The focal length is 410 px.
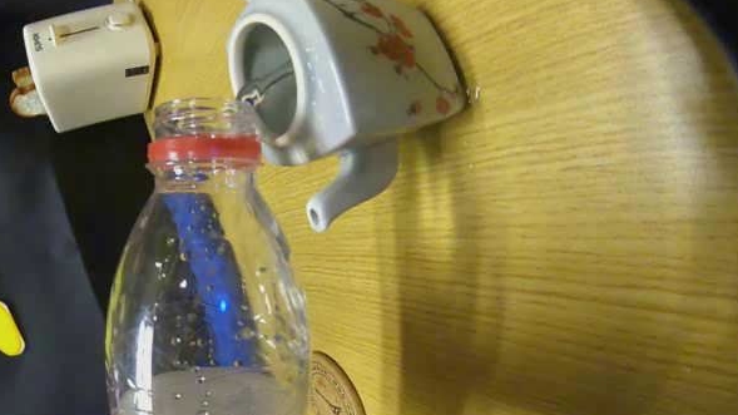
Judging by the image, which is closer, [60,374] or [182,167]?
[182,167]

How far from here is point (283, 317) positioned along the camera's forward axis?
0.326ft

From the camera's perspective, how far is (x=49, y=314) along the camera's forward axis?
16.50 inches

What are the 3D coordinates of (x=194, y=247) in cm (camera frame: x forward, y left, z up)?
(9.0, 4.2, -1.0)

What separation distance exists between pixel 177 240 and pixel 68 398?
0.599 m

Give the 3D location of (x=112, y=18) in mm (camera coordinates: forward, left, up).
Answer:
(330, 239, 255)

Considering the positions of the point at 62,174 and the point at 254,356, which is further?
the point at 62,174

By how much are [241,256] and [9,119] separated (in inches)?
24.34

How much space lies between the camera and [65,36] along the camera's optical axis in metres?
0.305

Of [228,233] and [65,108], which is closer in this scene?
[228,233]

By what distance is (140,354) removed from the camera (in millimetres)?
79

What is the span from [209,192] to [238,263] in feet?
0.074

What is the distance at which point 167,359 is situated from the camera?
80 mm

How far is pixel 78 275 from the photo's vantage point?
45.5 centimetres

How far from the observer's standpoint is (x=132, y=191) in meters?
0.527

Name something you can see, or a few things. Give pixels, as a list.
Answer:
- desk (543, 246)
- teapot (346, 69)

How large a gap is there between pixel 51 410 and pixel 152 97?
1.871 feet

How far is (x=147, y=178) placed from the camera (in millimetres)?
544
